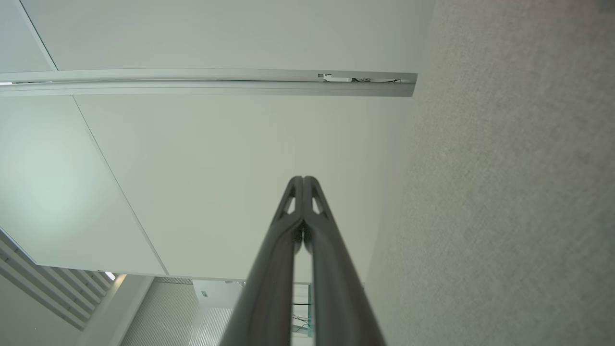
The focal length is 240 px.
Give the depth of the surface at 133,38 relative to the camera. 61.0 cm
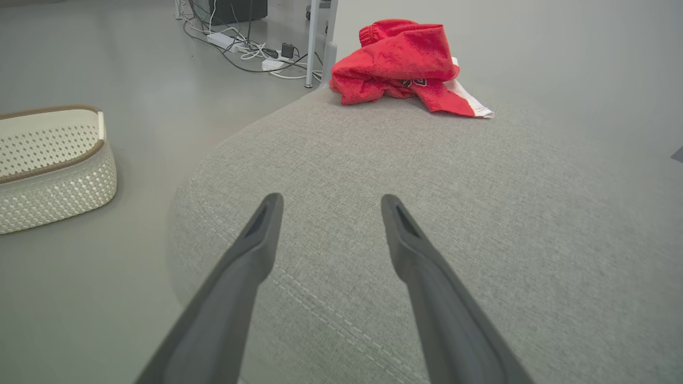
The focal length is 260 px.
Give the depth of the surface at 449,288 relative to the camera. 6.8 cm
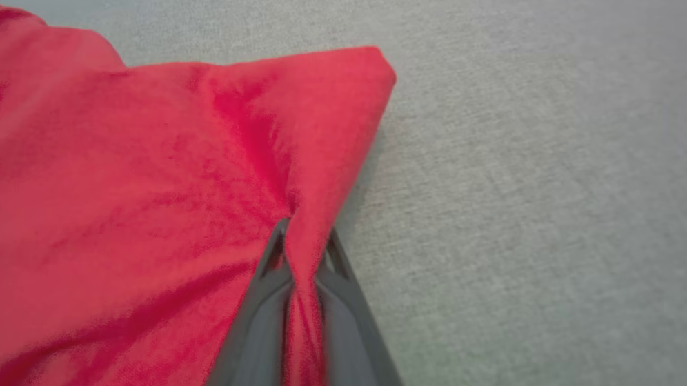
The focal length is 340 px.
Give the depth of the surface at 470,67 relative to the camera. 16.1 cm
